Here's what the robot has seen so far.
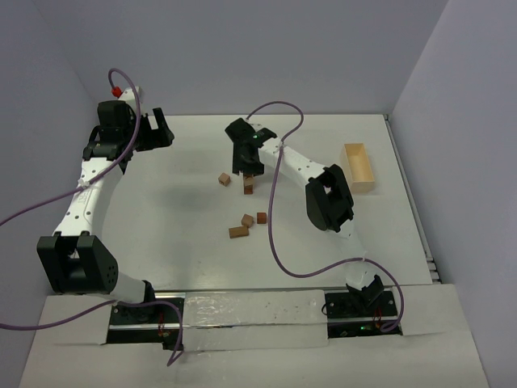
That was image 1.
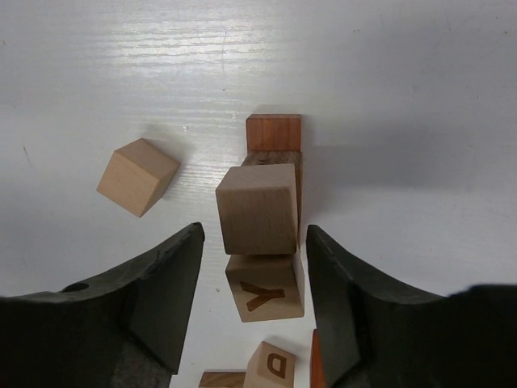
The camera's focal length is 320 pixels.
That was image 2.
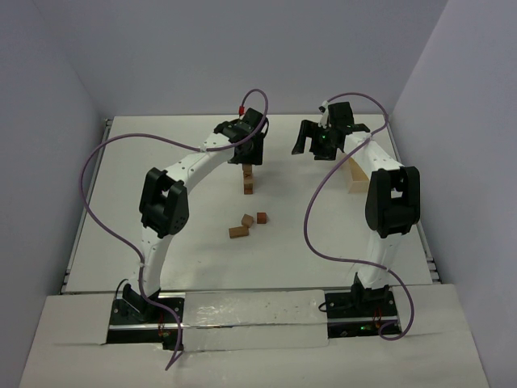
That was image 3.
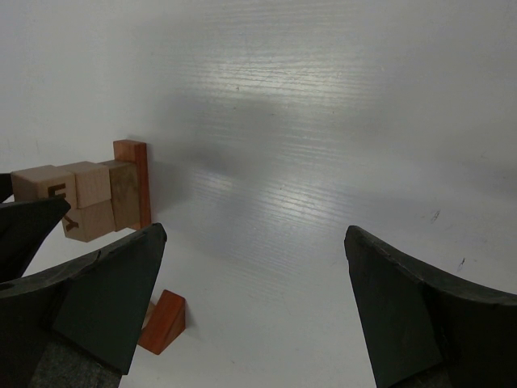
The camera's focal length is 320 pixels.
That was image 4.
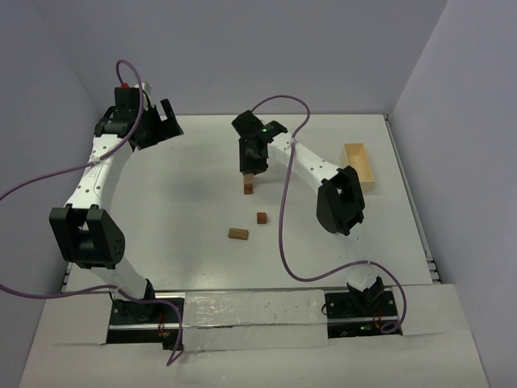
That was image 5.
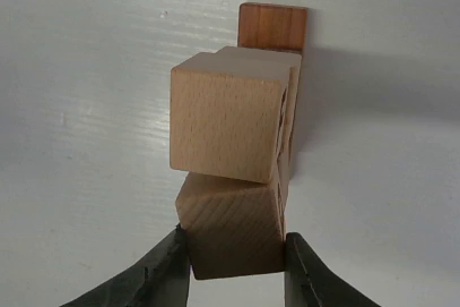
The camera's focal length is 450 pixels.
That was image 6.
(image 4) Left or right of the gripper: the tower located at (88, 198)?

Relative to my fingers, the tower located at (88, 198) is on my left.

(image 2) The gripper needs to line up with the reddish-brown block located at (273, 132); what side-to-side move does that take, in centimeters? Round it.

Taken left-right from the claw, the reddish-brown block located at (273, 132) is located 1 centimeter right.

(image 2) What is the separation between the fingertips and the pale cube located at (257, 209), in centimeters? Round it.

From the end effector fingertips to the pale cube located at (257, 209) it is 3 centimeters.

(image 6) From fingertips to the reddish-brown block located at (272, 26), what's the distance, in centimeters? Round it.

Measured from the fingertips, the reddish-brown block located at (272, 26) is 10 centimeters away.

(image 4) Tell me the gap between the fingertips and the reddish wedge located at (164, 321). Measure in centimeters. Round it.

From the end effector fingertips to the reddish wedge located at (164, 321) it is 24 centimeters.

